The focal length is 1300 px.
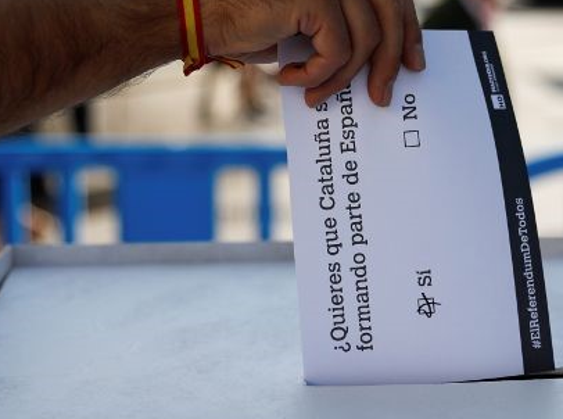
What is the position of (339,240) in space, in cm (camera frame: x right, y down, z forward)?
(5, 3, 114)

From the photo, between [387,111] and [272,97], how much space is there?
10.7 m

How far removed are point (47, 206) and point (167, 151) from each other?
8.14ft

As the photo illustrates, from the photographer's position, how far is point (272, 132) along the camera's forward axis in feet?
31.9

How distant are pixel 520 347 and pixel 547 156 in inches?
130

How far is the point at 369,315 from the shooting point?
3.77 feet

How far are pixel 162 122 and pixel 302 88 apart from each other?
9159 millimetres

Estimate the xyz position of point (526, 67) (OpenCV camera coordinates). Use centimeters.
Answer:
(264, -153, 1394)

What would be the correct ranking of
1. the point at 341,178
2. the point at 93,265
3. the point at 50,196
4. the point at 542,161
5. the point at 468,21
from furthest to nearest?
the point at 50,196 > the point at 468,21 > the point at 542,161 > the point at 93,265 > the point at 341,178

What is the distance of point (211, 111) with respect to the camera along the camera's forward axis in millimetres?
10900

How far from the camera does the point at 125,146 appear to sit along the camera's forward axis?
4355 mm

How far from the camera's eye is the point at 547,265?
1.50 metres

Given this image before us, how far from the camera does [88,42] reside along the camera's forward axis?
1195 millimetres

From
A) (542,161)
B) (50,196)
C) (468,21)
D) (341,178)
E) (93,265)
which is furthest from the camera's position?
(50,196)

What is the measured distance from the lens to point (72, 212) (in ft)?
14.2

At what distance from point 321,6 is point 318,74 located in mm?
65

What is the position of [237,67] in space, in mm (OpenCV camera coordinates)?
(-44, -145, 1319)

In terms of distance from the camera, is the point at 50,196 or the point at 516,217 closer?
the point at 516,217

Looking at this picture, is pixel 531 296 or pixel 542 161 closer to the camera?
pixel 531 296

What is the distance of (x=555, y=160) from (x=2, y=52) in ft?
11.1

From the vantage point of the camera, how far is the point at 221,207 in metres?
6.75

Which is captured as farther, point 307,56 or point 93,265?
point 93,265

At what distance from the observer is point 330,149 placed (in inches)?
45.3
